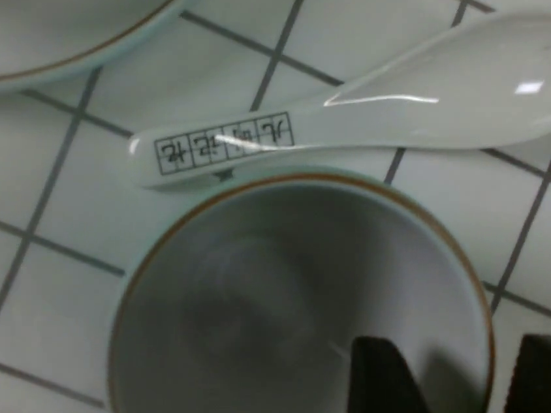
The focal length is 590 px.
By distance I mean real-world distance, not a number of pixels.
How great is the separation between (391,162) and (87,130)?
3.74 inches

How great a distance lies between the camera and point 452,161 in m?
0.19

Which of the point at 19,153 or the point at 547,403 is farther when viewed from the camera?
the point at 19,153

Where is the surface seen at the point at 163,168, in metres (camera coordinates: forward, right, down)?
(0.174, -0.033, -0.011)

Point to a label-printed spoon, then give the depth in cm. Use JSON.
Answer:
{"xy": [367, 119], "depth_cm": 18.1}

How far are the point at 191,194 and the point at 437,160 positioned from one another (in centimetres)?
7.9

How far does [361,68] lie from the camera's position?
0.19 meters

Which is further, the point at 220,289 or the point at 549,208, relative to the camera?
the point at 549,208

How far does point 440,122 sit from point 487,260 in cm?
4.9

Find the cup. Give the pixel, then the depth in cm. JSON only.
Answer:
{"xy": [269, 295], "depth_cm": 18.0}

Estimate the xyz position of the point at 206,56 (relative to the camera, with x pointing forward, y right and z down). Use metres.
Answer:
(0.182, -0.021, -0.046)

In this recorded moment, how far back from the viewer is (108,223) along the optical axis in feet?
0.59

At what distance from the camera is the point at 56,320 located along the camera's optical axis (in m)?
0.18

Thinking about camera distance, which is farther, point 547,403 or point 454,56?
point 454,56

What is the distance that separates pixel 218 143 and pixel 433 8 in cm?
8.1

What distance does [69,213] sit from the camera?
177 mm

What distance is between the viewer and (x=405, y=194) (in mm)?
179

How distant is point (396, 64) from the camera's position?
0.18 meters

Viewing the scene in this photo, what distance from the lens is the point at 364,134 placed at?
0.18 m
